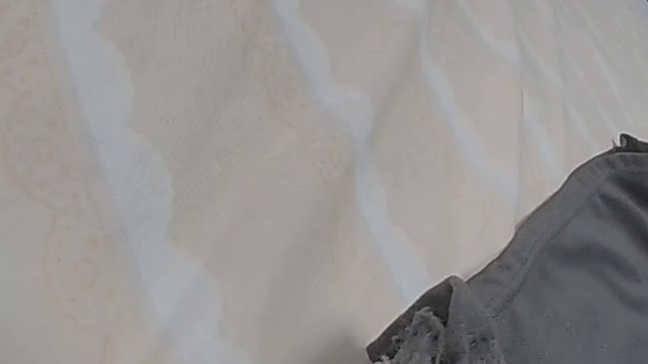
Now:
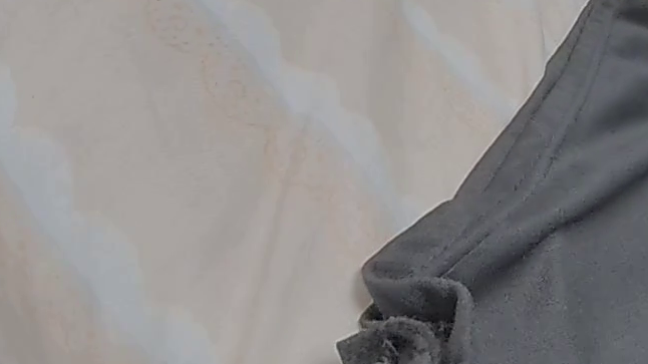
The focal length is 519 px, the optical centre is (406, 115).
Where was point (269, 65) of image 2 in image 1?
[143, 245]
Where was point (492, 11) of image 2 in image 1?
[463, 198]
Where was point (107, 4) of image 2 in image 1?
out of view
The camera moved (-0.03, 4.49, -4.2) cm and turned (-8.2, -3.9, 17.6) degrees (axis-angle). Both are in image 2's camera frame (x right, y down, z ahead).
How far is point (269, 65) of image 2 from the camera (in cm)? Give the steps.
Match in image 1: (143, 245)
Lens distortion: too large to triangulate
Depth ≈ 15.9 cm
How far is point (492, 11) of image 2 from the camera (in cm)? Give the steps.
Match in image 1: (463, 198)
Lens distortion: small
With the camera's turn undone = (463, 198) rotated by (8.2, 3.9, -17.6) degrees = (509, 98)
Disparity in y = 98 − 11 = 87 px
Pixels from centre = 98 − 115 = -17 px
Depth = (focal length × move down − pixels from centre × move ahead) ÷ disparity = (519 × 4.49 − (-17) × (-4.2)) ÷ 87 = (2330.31 − 71.4) ÷ 87 = 2258.91 ÷ 87 = 26.0 cm
